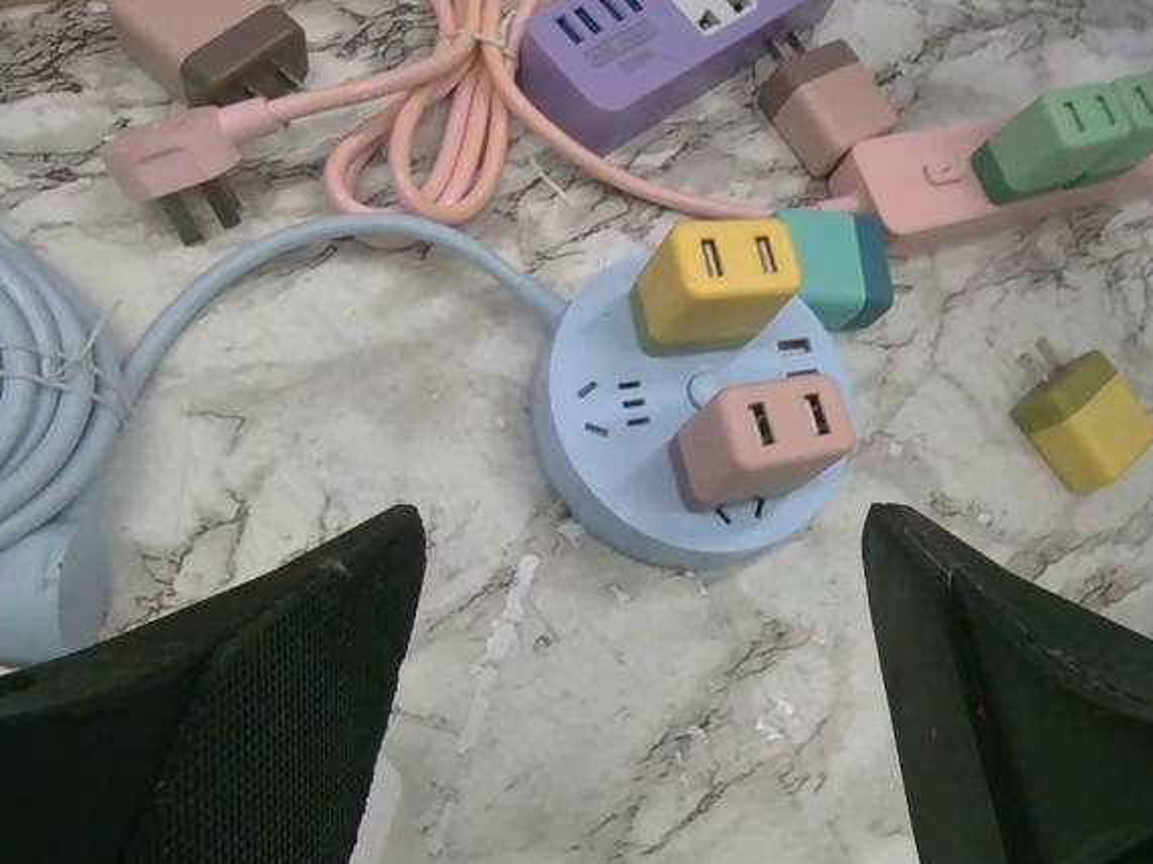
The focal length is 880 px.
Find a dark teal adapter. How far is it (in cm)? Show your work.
Pixel: (843, 263)
Edges: (830, 210), (845, 330)
Size in pixels = √((845 − 830)² + (330 − 210)²) = 121 px
Real size ≈ 4.7 cm
Distance from the camera = focal length × real size / size in pixels = 880 × 4.7 / 121 = 34.2 cm
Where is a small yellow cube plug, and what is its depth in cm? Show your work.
Pixel: (1083, 422)
Edges: (1048, 374), (1126, 471)
Size in pixels = √((1126 − 1048)² + (471 − 374)²) = 124 px
Real size ≈ 4.9 cm
Distance from the camera = focal length × real size / size in pixels = 880 × 4.9 / 124 = 34.8 cm
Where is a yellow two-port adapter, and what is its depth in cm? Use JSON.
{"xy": [713, 283], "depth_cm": 25.2}
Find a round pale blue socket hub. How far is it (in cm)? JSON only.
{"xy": [600, 426], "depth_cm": 27.6}
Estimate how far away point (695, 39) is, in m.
0.34
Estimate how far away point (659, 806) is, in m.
0.27
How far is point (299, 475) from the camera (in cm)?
26.9
